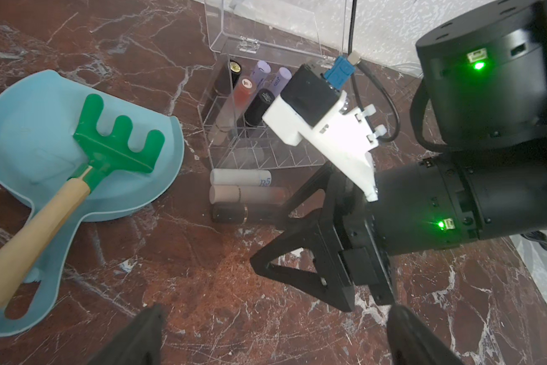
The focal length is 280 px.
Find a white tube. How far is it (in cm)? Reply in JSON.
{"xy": [223, 176], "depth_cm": 29.8}
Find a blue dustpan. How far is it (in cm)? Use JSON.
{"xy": [31, 155], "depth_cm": 23.1}
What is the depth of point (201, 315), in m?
0.242
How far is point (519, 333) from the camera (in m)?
0.465
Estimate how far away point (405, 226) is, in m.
0.178
